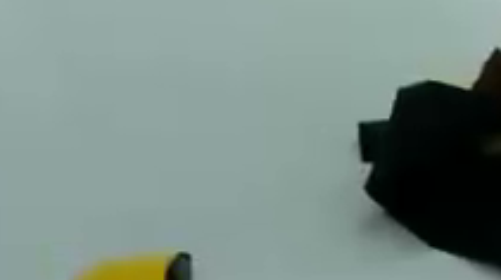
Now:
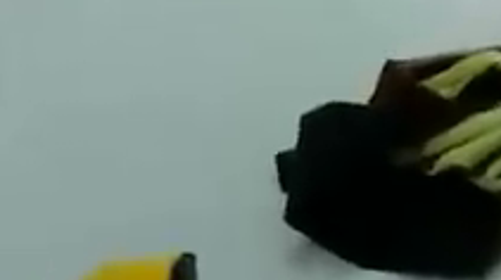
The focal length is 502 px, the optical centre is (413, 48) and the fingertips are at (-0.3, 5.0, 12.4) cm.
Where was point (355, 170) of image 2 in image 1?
[445, 151]
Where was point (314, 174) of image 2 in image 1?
[403, 149]
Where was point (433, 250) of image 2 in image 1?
out of view
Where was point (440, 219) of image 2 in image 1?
out of view
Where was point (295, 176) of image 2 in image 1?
[383, 148]
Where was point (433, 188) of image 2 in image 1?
out of view
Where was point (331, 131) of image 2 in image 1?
[427, 109]
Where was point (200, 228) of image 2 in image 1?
[266, 194]
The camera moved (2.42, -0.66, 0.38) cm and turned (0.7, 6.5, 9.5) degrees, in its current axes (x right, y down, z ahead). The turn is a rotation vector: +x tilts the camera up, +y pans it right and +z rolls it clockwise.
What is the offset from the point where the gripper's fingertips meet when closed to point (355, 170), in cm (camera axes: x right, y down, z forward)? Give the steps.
Same point in image 1: (445, 151)
Lens distortion: small
Without the rotation = (445, 151) rotated by (-0.7, -6.5, -9.5) degrees = (405, 155)
Shift in x = 405 − 355 = 50 px
Pixels from centre = 405 − 413 = -8 px
Depth = (focal length × move right − pixels from centre × move ahead) / shift = (502 × 2.42 − (-8) × 0.38) / 50 = (1214.84 − (-3.04)) / 50 = 1217.88 / 50 = 24.4 cm
Right of the camera = (x − centre x) × depth / focal length = (355 − 413) × 24.4 / 502 = -2.8 cm
Down from the camera = (y − centre y) × depth / focal length = (170 − 48) × 24.4 / 502 = 5.9 cm
Offset = (right, down, depth) − fingertips = (-2.8, 5.9, 24.4) − (-0.3, 5.0, 12.4) = (-2.5, 0.9, 12.0) cm
Between the fingers? no
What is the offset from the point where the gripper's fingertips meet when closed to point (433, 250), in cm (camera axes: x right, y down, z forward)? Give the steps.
Same point in image 1: out of view, so can't triangulate
Depth by eye ≈ 23.2 cm
Right of the camera ≈ 1.0 cm
Down from the camera ≈ 9.9 cm
Offset = (right, down, depth) − fingertips = (1.0, 9.9, 23.2) − (-0.3, 5.0, 12.4) = (1.3, 4.9, 10.8) cm
Between the fingers? no
